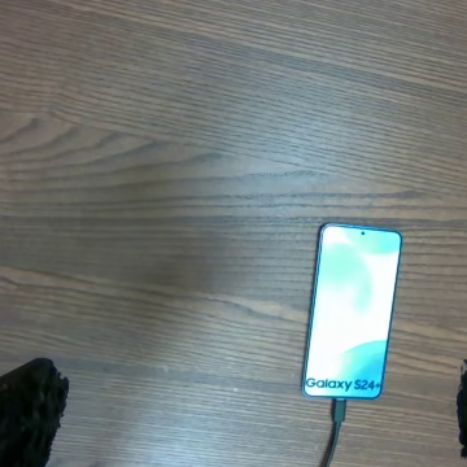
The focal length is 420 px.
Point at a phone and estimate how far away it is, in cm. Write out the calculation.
Location: (354, 311)
Edges: (342, 397), (362, 226)
Apparent size = √((362 - 342)² + (397 - 226)²) = 172 px
True size ≈ 15.8 cm
Depth = focal length · true size / apparent size = 420 · 15.8 / 172 = 38.6 cm
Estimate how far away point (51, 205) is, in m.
0.342
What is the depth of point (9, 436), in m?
0.079
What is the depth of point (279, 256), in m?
0.372
